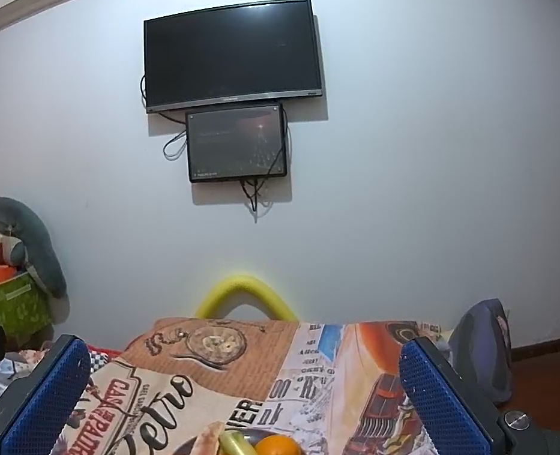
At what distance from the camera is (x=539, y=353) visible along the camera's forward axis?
1554 mm

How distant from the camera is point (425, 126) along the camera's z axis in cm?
143.8

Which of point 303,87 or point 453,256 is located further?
point 453,256

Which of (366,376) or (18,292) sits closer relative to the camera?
(366,376)

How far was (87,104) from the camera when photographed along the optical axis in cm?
148.1

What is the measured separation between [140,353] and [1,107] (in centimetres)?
168.5

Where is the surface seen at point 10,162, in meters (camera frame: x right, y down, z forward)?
(-1.370, -0.350, 1.524)

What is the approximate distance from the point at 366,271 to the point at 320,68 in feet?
2.769

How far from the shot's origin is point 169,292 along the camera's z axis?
1575 mm

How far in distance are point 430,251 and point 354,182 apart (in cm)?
44.6

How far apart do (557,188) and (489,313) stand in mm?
740

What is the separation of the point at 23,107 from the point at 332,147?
5.018 feet

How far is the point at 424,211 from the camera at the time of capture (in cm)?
148.5

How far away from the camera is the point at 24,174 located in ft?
5.017

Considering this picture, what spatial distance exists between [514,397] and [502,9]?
1790 mm

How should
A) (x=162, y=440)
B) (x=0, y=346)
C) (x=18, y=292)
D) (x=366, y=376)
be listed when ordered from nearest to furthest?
1. (x=0, y=346)
2. (x=162, y=440)
3. (x=366, y=376)
4. (x=18, y=292)

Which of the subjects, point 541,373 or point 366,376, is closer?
point 366,376

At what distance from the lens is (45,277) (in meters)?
1.467

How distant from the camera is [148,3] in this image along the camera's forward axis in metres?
1.407

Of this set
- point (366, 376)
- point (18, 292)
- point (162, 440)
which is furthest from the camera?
point (18, 292)

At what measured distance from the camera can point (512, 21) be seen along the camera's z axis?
4.395ft

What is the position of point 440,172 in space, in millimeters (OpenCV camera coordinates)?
(681, -232, 1461)

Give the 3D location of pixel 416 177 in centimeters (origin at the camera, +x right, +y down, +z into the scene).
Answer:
(57.2, -20.9, 146.8)
